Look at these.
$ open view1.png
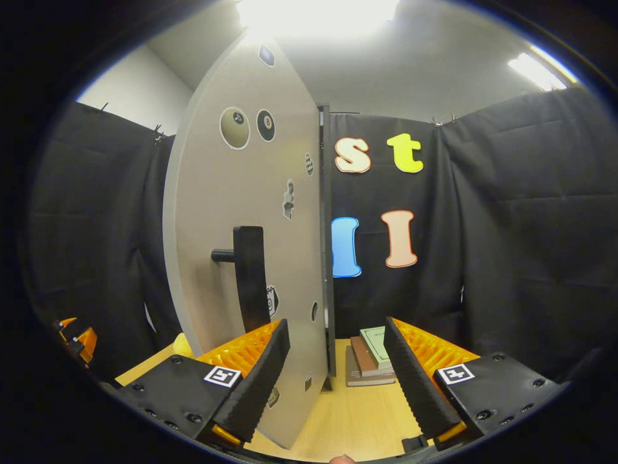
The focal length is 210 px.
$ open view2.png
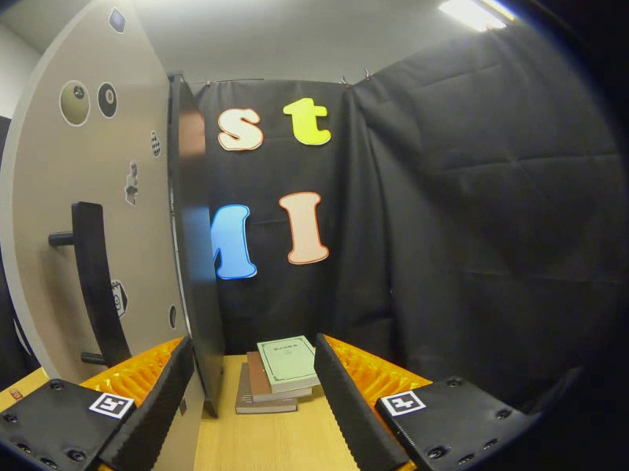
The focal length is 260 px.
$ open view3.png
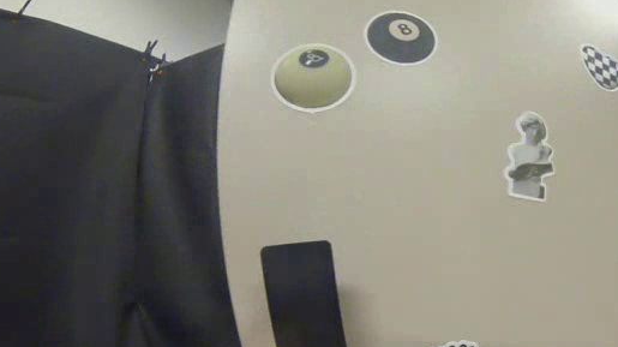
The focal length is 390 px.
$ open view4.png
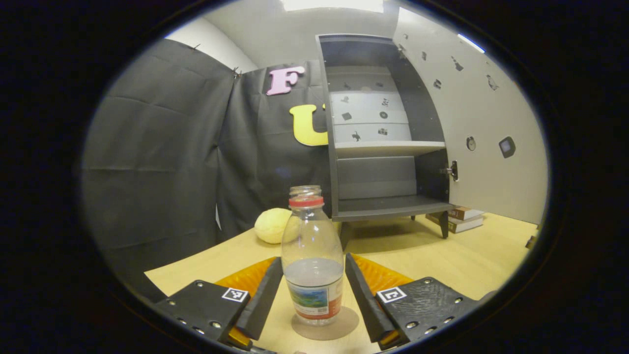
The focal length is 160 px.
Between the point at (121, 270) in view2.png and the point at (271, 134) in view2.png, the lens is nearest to the point at (121, 270) in view2.png.
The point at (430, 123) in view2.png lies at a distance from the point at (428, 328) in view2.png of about 738 mm.
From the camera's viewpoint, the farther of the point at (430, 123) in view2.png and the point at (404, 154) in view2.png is the point at (404, 154) in view2.png.
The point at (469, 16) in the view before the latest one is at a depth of 225 mm.
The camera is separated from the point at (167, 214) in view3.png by 806 mm.
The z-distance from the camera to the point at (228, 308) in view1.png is 151 mm.
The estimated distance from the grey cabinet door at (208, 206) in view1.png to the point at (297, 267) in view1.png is 184 mm.
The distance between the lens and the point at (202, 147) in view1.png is 132 mm.
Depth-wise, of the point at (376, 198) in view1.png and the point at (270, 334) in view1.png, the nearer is the point at (270, 334) in view1.png.
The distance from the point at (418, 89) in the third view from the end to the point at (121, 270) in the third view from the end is 984 mm.
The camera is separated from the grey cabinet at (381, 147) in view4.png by 431 mm.
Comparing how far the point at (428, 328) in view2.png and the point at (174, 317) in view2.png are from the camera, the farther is the point at (428, 328) in view2.png.
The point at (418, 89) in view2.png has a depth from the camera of 693 mm.
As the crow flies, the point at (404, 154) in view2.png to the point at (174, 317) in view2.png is 861 mm.
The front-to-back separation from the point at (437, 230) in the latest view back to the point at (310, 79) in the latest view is 496 mm.
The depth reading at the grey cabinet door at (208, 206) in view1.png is 145 mm.
